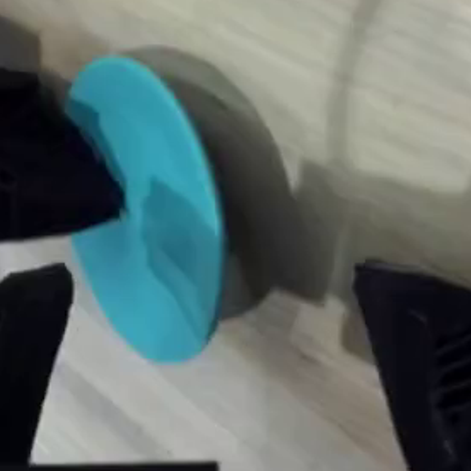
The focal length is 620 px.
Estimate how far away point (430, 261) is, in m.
0.193
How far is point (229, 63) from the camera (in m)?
0.209
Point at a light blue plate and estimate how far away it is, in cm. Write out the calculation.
Location: (151, 253)
Endpoints: (140, 65), (155, 360)
Span in pixels = sqrt((155 - 140)^2 + (360 - 65)^2) = 295 px
Physical span: about 11.2 cm
Distance = focal length * physical span / span in pixels = 620 * 11.2 / 295 = 23.5 cm
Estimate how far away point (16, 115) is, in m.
0.249
